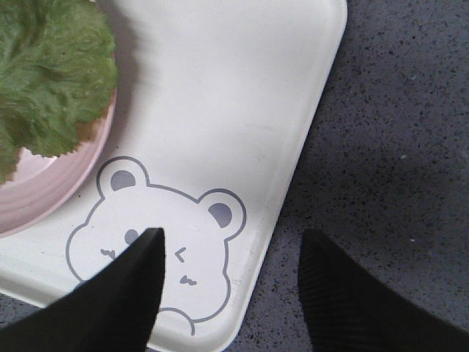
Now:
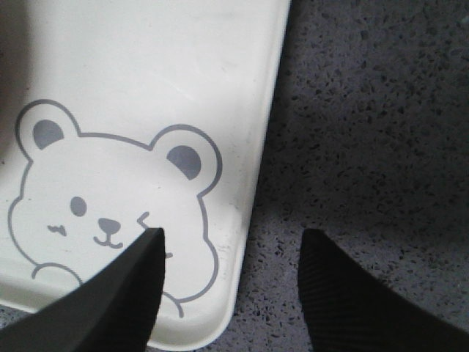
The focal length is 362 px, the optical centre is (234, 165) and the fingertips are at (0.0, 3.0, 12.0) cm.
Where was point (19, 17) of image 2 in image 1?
[126, 100]
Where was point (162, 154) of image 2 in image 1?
[205, 207]
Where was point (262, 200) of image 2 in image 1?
[270, 249]
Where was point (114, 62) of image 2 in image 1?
[186, 142]
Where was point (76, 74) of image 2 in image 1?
[157, 144]
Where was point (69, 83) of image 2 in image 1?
[150, 149]
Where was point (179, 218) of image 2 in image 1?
[207, 255]
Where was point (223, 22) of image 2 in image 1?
[263, 131]
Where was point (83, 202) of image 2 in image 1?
[136, 234]
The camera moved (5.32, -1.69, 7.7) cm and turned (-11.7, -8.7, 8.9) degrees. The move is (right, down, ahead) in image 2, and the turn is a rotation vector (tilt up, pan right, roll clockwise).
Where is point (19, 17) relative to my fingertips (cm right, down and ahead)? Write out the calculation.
Same point in image 1: (126, 100)
Lens distortion: small
Corrected for the turn = (126, 100) rotated by (11.7, 8.7, -8.9) degrees = (165, 38)
Shift in x = 165 - 19 = 146 px
Pixels from centre = 165 - 234 = -69 px
Depth = (focal length · move right - pixels from centre · move ahead) / shift = (362 · 5.32 - (-69) · 7.7) / 146 = (1925.84 - (-531.3)) / 146 = 2457.14 / 146 = 16.8 cm
Right of the camera = (x - centre x) · depth / focal length = (19 - 234) · 16.8 / 362 = -10.0 cm
Down from the camera = (y - centre y) · depth / focal length = (17 - 165) · 16.8 / 362 = -6.9 cm
From the fingertips = (right, down, depth) - fingertips = (-10.0, -6.9, 16.8) - (0.0, 3.0, 12.0) = (-10.0, -9.9, 4.8) cm
Would closing now pinch that exact spot? no
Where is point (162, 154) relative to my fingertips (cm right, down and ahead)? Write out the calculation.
Same point in image 1: (205, 207)
Lens distortion: small
Corrected for the turn = (205, 207) rotated by (11.7, 8.7, -8.9) degrees = (261, 133)
Shift in x = 261 - 162 = 99 px
Pixels from centre = 261 - 234 = 27 px
Depth = (focal length · move right - pixels from centre · move ahead) / shift = (362 · 5.32 - 27 · 7.7) / 99 = (1925.84 - 207.9) / 99 = 1717.94 / 99 = 17.4 cm
Right of the camera = (x - centre x) · depth / focal length = (162 - 234) · 17.4 / 362 = -3.5 cm
Down from the camera = (y - centre y) · depth / focal length = (154 - 165) · 17.4 / 362 = -0.5 cm
From the fingertips = (right, down, depth) - fingertips = (-3.5, -0.5, 17.4) - (0.0, 3.0, 12.0) = (-3.5, -3.5, 5.4) cm
Would closing now pinch that exact spot? no
